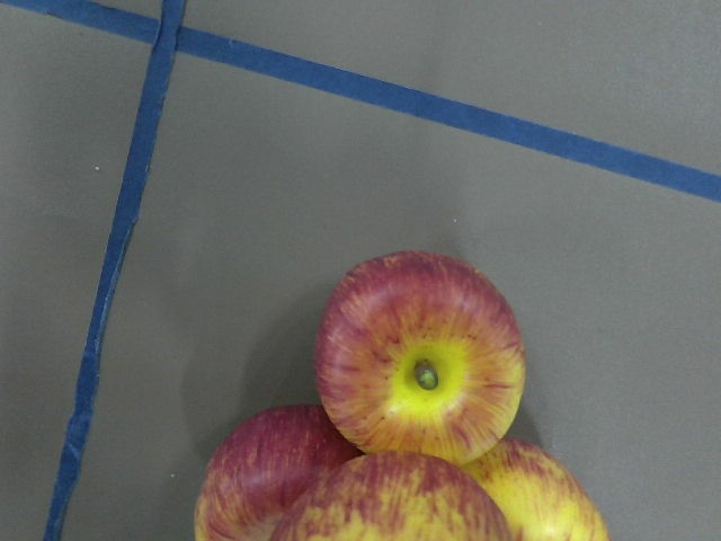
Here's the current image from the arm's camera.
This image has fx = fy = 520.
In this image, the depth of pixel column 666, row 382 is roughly 0.215 metres.
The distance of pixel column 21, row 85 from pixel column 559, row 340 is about 0.242 metres.
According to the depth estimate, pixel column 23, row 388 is 0.224 metres from the camera.
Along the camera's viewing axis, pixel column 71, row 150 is 0.213 metres out.
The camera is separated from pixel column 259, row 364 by 0.220 metres.
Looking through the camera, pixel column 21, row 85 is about 0.211 metres away.
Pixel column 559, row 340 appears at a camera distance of 0.214 metres.
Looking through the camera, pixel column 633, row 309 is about 0.212 metres away.
